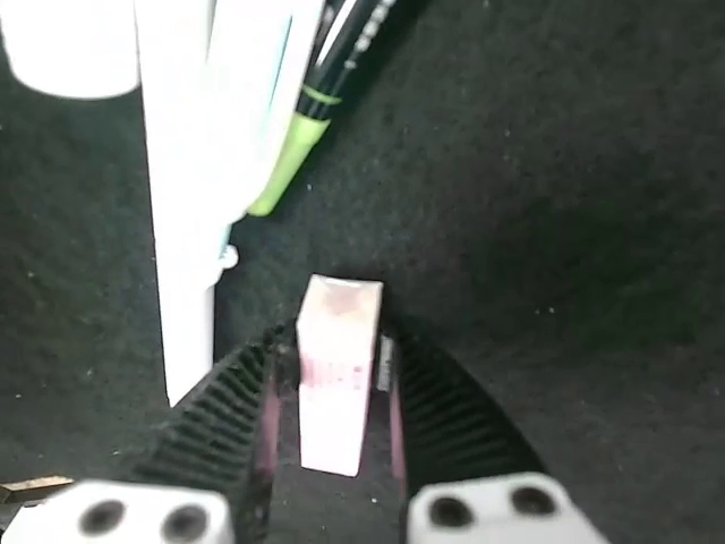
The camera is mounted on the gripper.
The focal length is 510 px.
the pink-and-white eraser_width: 1.7 cm
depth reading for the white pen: 10.6 cm
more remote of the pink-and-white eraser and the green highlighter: the pink-and-white eraser
